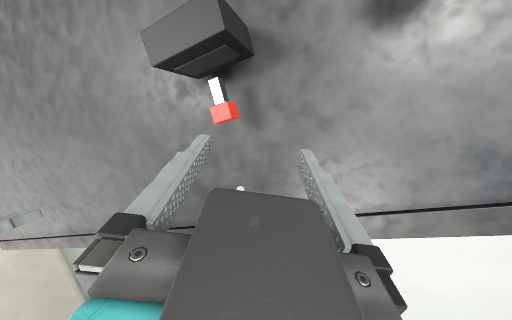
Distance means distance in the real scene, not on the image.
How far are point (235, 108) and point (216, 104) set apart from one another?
34 mm

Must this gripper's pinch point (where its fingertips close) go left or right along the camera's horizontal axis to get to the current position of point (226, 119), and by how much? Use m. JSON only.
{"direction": "left", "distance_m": 0.049}

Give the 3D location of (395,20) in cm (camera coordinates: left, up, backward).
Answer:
(-20.4, 20.4, -26.8)

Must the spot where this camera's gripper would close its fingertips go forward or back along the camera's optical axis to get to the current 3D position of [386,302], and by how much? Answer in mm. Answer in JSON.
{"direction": "back", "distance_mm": 117}

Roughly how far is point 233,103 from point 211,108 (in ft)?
0.131

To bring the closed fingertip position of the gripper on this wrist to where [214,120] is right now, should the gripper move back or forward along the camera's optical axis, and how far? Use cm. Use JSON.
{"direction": "forward", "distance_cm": 14.9}

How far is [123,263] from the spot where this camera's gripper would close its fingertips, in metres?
0.129

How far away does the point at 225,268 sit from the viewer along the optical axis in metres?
0.031

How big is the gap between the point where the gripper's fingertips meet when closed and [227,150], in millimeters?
246

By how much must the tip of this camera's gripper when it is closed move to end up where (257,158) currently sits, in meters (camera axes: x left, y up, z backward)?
(-0.004, -0.006, -0.220)

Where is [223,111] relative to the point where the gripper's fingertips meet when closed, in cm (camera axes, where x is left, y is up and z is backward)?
(5.4, 7.2, -14.0)

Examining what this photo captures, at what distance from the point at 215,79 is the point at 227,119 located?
6.9 cm

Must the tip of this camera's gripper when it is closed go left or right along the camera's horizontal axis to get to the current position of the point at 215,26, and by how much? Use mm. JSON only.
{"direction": "left", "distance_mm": 51}

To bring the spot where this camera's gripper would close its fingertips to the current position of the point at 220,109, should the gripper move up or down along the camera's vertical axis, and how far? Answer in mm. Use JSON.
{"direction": "up", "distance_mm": 76}

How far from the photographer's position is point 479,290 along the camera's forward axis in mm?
1100

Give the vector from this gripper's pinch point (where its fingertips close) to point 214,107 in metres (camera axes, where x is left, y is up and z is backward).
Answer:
(0.070, 0.080, -0.143)

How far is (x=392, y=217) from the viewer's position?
1.065 ft

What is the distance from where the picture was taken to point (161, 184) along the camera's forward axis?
95mm

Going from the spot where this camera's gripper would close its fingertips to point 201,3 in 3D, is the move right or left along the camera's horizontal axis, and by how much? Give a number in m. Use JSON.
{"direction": "left", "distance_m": 0.068}

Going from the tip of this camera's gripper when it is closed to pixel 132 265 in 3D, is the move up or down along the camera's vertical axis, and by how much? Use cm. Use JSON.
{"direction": "down", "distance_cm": 3.8}
